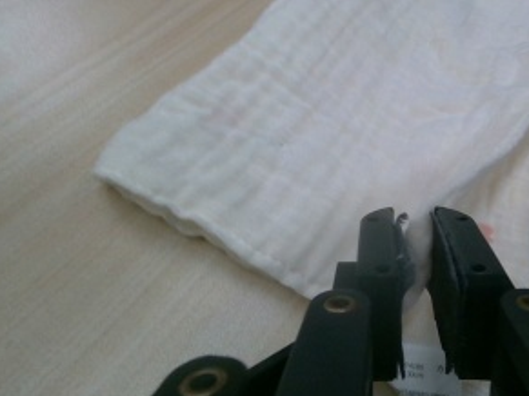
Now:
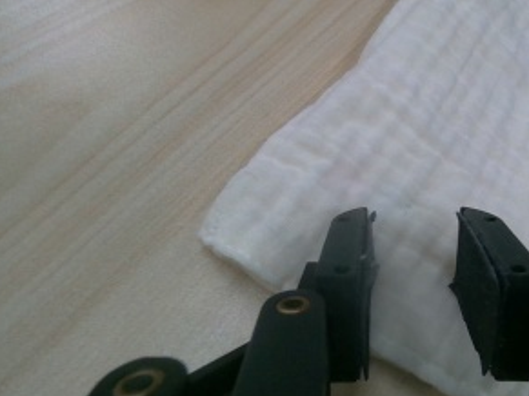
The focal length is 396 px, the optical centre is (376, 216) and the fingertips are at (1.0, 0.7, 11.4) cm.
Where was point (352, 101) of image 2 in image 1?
[231, 65]
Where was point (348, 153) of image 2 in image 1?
[226, 104]
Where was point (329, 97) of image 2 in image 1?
[213, 62]
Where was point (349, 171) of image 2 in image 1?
[228, 119]
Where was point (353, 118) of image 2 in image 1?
[232, 78]
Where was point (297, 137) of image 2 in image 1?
[182, 92]
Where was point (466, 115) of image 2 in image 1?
[335, 79]
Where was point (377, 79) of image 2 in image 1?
[254, 48]
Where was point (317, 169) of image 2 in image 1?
[197, 116]
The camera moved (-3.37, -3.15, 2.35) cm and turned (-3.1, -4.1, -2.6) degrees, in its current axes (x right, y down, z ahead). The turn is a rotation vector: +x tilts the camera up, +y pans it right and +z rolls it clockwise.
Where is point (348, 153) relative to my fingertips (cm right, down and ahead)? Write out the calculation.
In image 1: (226, 104)
Lens distortion: small
Without the rotation = (226, 104) rotated by (3.1, 4.1, 2.6) degrees = (261, 77)
Shift in x = 261 − 348 = -87 px
Pixels from centre = 261 − 376 = -115 px
Depth = (focal length × move right − pixels from centre × move ahead) / shift = (396 × (-3.37) − (-115) × 2.35) / (-87) = (-1334.52 − (-270.25)) / (-87) = -1064.27 / (-87) = 12.2 cm
Right of the camera = (x − centre x) × depth / focal length = (348 − 376) × 12.2 / 396 = -0.9 cm
Down from the camera = (y − centre y) × depth / focal length = (153 − 216) × 12.2 / 396 = -1.9 cm
From the fingertips = (right, down, depth) − fingertips = (-0.9, -1.9, 12.2) − (1.0, 0.7, 11.4) = (-1.9, -2.6, 0.8) cm
Between the fingers? no
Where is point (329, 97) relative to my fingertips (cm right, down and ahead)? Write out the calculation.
In image 1: (213, 62)
Lens distortion: small
Without the rotation = (213, 62) rotated by (3.1, 4.1, 2.6) degrees = (249, 35)
Shift in x = 249 − 329 = -80 px
Pixels from centre = 249 − 376 = -127 px
Depth = (focal length × move right − pixels from centre × move ahead) / shift = (396 × (-3.37) − (-127) × 2.35) / (-80) = (-1334.52 − (-298.45)) / (-80) = -1036.07 / (-80) = 13.0 cm
Right of the camera = (x − centre x) × depth / focal length = (329 − 376) × 13.0 / 396 = -1.5 cm
Down from the camera = (y − centre y) × depth / focal length = (97 − 216) × 13.0 / 396 = -3.9 cm
From the fingertips = (right, down, depth) − fingertips = (-1.5, -3.9, 13.0) − (1.0, 0.7, 11.4) = (-2.5, -4.6, 1.6) cm
Between the fingers? no
